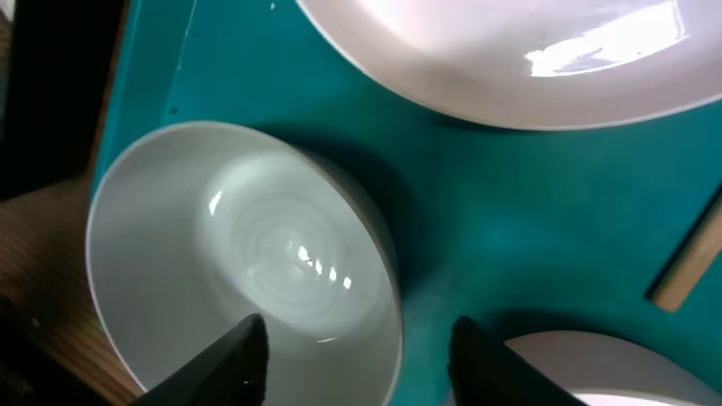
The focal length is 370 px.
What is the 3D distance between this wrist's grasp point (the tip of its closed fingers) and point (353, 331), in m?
0.07

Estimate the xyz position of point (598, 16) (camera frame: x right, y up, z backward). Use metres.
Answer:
(0.073, 0.056, -0.110)

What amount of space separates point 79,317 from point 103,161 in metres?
0.12

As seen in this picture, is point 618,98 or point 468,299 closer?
point 618,98

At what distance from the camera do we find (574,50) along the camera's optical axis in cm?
11.3

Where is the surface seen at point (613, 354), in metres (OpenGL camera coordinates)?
(0.076, -0.046, -0.108)

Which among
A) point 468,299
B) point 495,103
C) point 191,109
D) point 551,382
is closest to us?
point 551,382

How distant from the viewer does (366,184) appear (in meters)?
0.15

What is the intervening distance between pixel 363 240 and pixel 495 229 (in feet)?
0.17

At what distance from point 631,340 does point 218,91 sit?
0.19m

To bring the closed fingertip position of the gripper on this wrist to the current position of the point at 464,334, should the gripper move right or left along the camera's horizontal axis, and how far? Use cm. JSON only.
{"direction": "right", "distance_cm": 2.5}

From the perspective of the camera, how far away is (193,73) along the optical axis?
0.16 meters

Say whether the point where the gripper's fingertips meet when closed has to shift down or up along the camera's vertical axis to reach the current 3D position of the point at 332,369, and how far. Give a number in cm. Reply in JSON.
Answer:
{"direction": "down", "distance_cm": 3.5}

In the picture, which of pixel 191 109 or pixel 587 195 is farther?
pixel 191 109

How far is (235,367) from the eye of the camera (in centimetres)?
7.2

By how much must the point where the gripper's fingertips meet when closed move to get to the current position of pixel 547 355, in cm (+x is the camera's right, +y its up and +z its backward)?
(5.7, -1.1, -1.4)

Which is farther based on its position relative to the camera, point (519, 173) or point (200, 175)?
point (200, 175)

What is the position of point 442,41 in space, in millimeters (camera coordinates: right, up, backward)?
(29, 55, -124)

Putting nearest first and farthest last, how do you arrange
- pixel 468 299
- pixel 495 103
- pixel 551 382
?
1. pixel 551 382
2. pixel 495 103
3. pixel 468 299

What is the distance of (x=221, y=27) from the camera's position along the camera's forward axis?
15.2 cm

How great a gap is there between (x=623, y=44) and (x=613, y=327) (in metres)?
0.10

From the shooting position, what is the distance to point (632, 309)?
5.04 inches

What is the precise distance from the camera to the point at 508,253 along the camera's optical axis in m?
0.14

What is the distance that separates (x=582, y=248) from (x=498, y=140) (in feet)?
0.16

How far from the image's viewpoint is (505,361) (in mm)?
68

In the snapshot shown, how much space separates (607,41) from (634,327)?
98 mm

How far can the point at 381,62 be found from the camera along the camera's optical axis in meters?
0.12
